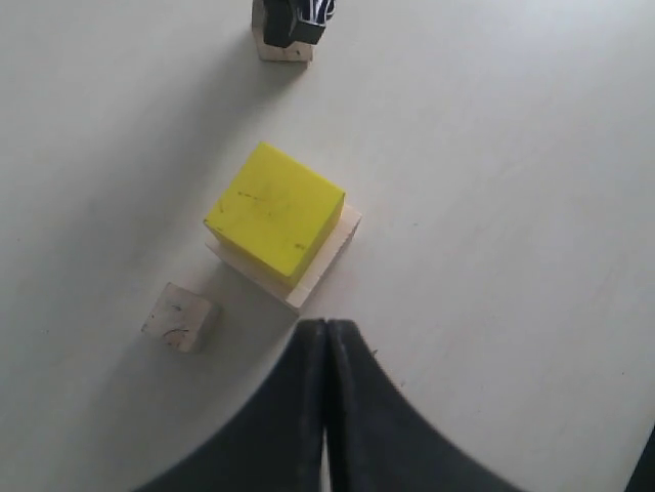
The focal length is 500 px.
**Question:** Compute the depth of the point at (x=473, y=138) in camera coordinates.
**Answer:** About 45.1 centimeters

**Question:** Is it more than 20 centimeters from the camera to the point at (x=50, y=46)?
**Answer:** Yes

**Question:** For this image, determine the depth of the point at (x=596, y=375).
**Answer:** About 40.7 centimeters

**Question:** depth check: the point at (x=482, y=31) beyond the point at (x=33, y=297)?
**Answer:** Yes

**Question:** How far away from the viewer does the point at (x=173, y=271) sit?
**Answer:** About 41.5 centimeters

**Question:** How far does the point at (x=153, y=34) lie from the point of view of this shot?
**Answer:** About 46.4 centimeters

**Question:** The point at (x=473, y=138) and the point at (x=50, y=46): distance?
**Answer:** About 38.8 centimeters

